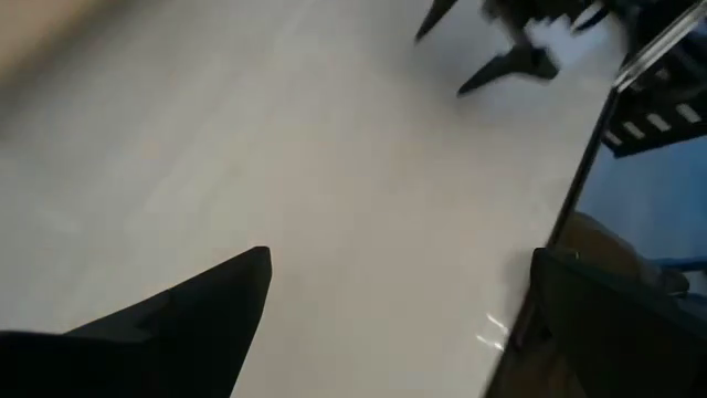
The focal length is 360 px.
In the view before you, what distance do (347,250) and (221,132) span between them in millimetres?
172

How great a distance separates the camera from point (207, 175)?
0.341m

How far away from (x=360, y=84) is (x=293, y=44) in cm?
8.4

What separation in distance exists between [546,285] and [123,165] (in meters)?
0.350

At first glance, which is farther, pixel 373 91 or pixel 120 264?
pixel 373 91

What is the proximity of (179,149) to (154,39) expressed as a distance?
0.112m

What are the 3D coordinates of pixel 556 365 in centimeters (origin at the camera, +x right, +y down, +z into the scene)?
(23.2, 18.9, 41.1)

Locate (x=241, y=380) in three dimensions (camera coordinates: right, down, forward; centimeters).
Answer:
(-10.5, 16.3, 32.5)

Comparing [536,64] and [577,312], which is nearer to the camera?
[577,312]

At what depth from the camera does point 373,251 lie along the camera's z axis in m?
0.380

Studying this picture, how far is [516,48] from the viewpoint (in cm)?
37.9

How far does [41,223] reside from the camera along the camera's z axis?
29.7 cm

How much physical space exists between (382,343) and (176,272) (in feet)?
0.697

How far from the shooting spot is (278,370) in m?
0.336

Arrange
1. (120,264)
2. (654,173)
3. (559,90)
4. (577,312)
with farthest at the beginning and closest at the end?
(654,173) → (559,90) → (120,264) → (577,312)

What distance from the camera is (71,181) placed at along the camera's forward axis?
0.307 metres

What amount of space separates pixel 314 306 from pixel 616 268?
429 millimetres

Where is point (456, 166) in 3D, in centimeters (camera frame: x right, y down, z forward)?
(11.9, -4.3, 42.5)

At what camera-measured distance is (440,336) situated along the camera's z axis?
0.389 m

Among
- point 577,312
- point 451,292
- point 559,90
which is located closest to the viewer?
point 577,312

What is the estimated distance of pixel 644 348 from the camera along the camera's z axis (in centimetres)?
6.6

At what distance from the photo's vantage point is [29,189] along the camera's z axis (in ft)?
0.976

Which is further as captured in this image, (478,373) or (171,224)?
(478,373)
